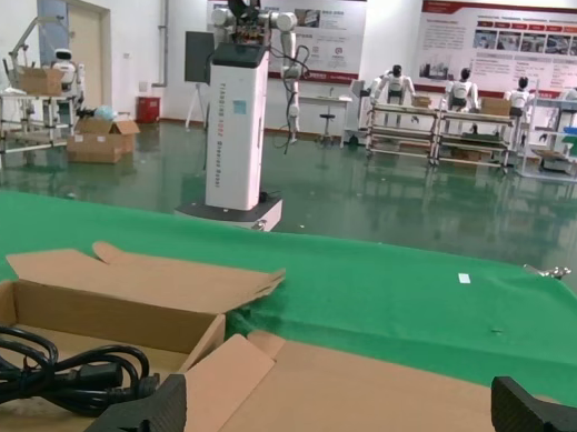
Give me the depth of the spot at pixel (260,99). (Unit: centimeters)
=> 255.4
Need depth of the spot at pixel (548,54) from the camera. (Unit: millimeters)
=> 5898
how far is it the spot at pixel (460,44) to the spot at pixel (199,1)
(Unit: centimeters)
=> 401.5
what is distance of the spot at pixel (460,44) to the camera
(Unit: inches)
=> 240.1
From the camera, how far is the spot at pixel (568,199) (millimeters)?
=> 4620
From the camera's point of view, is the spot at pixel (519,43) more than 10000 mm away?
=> No.
